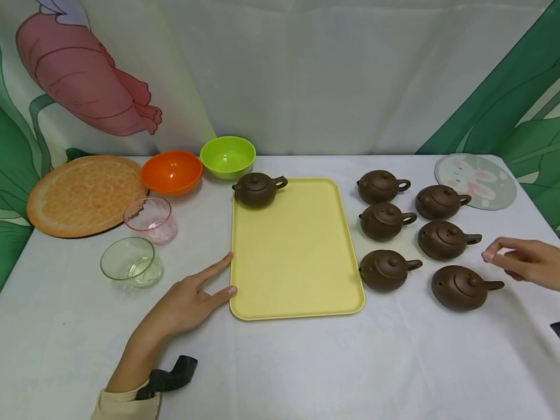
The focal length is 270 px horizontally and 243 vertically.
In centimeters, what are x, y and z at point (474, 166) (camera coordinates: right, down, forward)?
(46.3, -11.4, 63.9)

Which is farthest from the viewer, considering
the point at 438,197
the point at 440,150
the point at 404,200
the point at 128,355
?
the point at 440,150

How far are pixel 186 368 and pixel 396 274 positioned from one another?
0.334 meters

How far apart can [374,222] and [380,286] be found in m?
0.119

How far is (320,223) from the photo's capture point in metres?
0.524

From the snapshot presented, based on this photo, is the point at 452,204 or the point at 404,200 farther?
the point at 404,200

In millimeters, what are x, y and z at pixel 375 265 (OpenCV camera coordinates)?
(150, 97, 424)

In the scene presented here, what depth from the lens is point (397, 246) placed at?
19.98 inches

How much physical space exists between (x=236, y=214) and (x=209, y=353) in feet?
0.853

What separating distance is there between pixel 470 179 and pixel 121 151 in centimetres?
79.4

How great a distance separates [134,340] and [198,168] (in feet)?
1.139

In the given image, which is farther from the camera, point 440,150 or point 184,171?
point 440,150

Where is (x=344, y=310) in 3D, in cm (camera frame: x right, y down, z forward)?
(10.4, 17.8, 43.6)

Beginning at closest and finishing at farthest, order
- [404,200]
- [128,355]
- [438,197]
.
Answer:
[128,355], [438,197], [404,200]

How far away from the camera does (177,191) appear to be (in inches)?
21.73

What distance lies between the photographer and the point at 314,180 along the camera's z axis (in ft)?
1.961

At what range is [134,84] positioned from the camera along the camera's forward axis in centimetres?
44.4

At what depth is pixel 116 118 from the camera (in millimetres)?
527

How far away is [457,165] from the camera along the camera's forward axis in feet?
2.100

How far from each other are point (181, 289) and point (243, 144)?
0.346 m

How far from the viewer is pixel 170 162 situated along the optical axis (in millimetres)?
548

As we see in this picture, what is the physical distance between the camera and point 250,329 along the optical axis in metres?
0.418

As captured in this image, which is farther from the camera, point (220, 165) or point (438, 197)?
point (220, 165)
